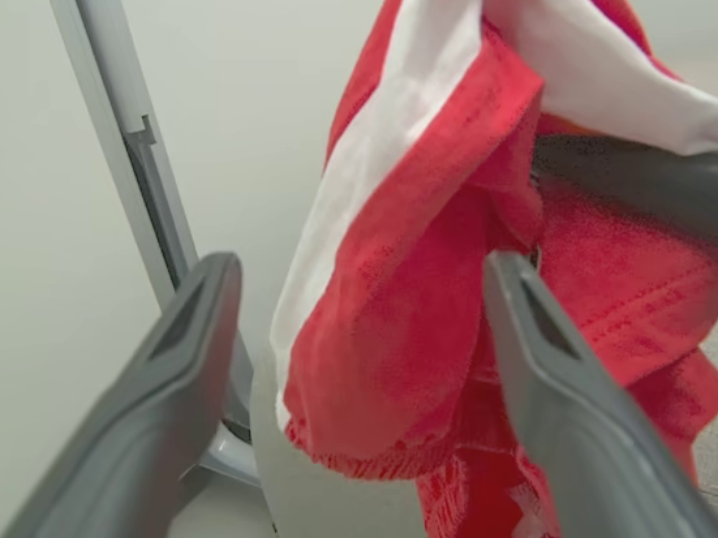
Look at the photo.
[INFO] depth of the point at (613, 69) (cm): 13.4
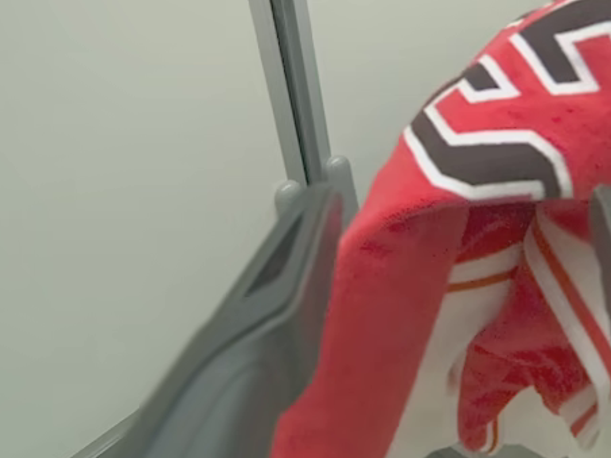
[INFO] depth of the point at (126, 342) (cm): 78.5
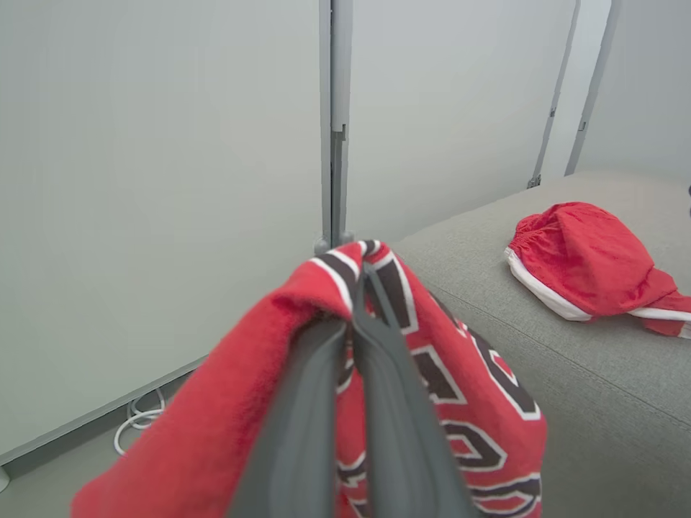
[INFO] depth of the point at (329, 111) (cm): 71.8
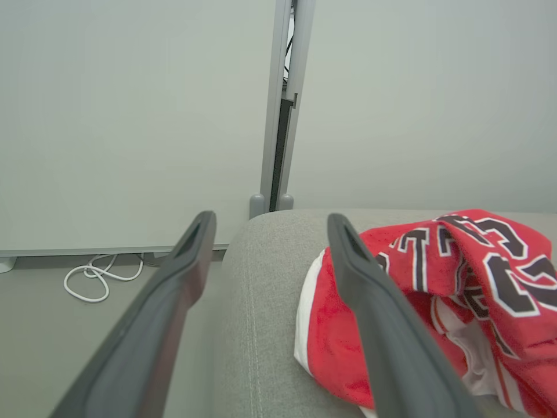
[INFO] depth of the point at (387, 211) (cm): 52.4
